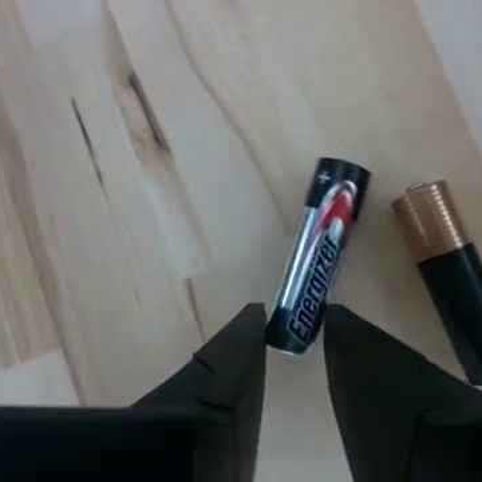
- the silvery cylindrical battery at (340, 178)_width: 1.1cm.
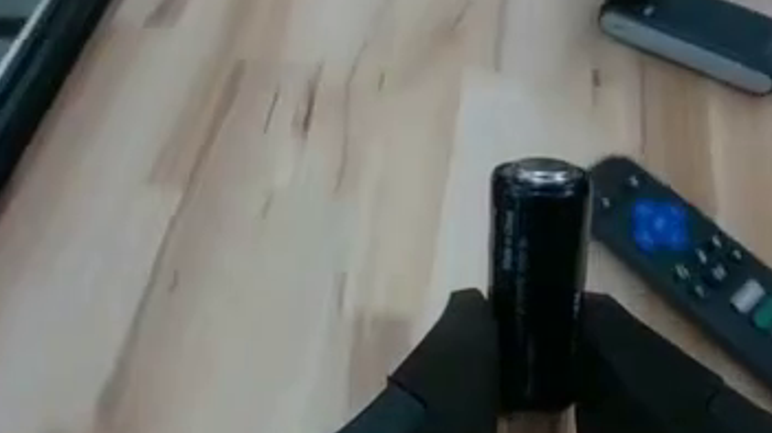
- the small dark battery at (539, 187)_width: 1.3cm.
